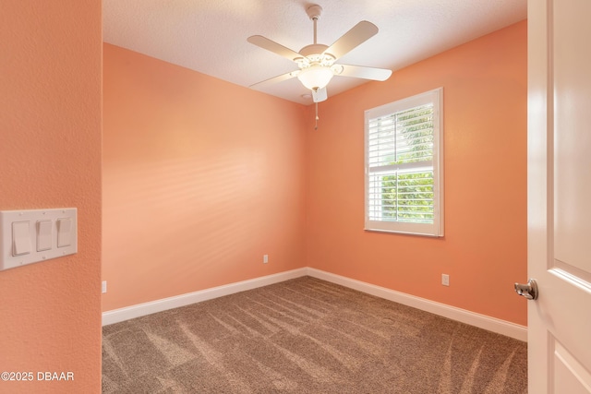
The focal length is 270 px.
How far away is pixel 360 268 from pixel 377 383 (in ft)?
6.09

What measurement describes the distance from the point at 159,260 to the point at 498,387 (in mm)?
3058

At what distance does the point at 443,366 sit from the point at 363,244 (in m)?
1.72

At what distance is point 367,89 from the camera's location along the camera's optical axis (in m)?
3.47

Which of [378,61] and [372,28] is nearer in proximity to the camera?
[372,28]

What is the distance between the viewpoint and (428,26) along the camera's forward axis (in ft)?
7.69

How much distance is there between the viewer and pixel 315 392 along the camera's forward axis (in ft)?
5.53

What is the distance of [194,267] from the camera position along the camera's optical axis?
10.4 feet

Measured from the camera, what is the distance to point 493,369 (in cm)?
190

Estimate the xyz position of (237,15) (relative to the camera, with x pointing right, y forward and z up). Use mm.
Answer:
(-468, 2203, 1474)

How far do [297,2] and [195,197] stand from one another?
2.21 meters

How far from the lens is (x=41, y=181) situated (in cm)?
63

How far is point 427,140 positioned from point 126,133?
10.1ft

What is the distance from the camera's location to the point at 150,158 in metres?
2.86

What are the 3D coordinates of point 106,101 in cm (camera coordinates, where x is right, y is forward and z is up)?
(-178, 257, 90)

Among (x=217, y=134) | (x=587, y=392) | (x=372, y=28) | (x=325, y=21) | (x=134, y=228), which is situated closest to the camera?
(x=587, y=392)

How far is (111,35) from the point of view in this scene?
2467 mm

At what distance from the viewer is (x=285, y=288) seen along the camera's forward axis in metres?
3.66

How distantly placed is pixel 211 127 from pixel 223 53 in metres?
0.86

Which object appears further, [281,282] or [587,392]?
[281,282]

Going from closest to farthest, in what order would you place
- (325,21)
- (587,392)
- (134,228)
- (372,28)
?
(587,392) < (372,28) < (325,21) < (134,228)

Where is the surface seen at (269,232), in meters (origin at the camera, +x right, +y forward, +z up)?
(-0.38, 3.90, -0.52)

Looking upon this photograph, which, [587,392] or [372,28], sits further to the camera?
[372,28]
